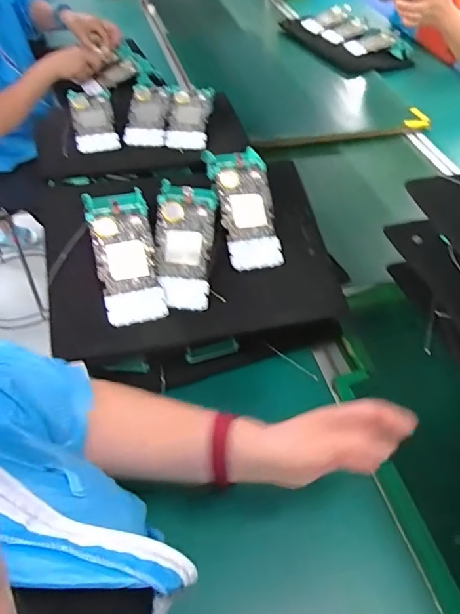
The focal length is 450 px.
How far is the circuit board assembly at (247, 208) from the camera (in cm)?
58.9
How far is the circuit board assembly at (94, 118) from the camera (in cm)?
80.9
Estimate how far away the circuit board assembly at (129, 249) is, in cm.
54.4
